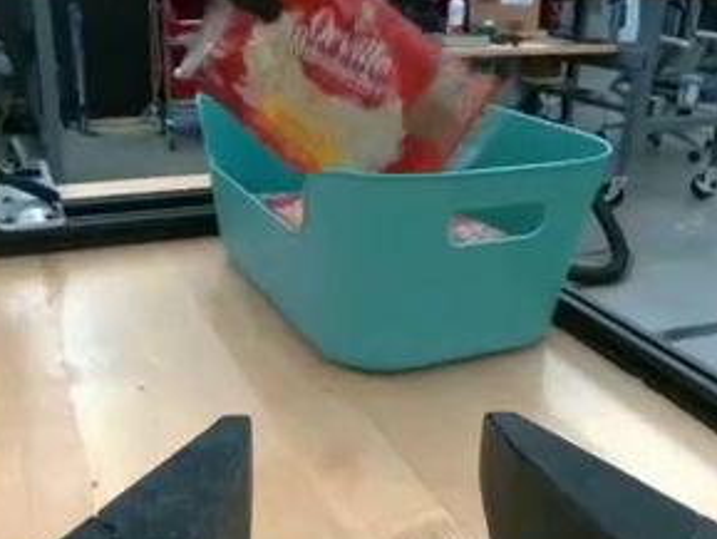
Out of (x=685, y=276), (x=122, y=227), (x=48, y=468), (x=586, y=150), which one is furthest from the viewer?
(x=685, y=276)

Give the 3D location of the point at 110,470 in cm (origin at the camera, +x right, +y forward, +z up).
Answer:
(-11.2, 35.0, -9.1)

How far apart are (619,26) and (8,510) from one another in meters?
4.049

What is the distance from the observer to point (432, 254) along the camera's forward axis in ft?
1.362

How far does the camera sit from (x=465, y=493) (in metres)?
0.354

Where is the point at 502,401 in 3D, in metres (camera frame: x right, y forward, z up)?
(0.076, 0.432, -0.070)

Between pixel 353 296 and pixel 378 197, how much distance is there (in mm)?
61

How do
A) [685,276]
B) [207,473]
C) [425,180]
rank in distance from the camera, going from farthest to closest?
1. [685,276]
2. [425,180]
3. [207,473]

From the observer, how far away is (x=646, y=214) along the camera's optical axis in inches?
143.54

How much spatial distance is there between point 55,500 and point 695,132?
15.039 ft

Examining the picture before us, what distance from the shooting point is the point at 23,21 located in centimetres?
260.4

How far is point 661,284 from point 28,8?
2350mm

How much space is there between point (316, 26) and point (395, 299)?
0.512ft

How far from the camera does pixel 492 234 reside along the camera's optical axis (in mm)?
440

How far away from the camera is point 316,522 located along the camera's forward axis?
0.328 meters

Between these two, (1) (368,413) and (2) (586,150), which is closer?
(1) (368,413)

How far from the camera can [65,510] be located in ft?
1.057

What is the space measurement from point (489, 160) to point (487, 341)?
0.514ft

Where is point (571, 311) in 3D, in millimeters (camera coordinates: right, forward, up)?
(131, 509, -27)

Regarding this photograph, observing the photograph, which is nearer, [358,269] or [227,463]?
[227,463]

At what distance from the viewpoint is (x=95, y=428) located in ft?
1.247

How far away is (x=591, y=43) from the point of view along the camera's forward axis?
3.643 m

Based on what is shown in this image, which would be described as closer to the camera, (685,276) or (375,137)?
(375,137)
